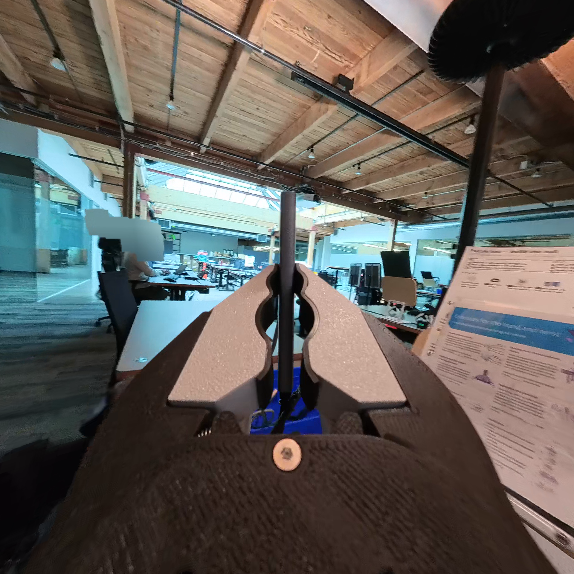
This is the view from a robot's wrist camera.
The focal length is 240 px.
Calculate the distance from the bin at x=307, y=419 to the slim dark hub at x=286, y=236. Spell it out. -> Forty-five centimetres
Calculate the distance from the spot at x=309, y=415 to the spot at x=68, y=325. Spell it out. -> Four hundred eight centimetres
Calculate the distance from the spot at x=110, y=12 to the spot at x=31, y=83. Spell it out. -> Two hundred fifty-six centimetres
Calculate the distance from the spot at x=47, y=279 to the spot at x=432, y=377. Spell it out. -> Six hundred fifty-three centimetres
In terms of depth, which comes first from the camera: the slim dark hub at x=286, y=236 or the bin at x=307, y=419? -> The slim dark hub
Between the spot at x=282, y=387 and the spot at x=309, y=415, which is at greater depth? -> The spot at x=309, y=415
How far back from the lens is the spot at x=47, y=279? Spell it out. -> Four hundred sixty-four centimetres
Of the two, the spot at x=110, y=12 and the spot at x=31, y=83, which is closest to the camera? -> The spot at x=110, y=12
